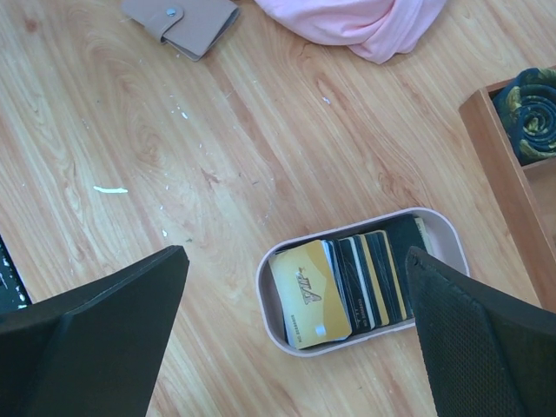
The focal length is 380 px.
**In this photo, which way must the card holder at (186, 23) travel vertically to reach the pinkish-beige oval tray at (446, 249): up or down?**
down

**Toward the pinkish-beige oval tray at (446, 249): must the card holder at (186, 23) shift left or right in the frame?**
right

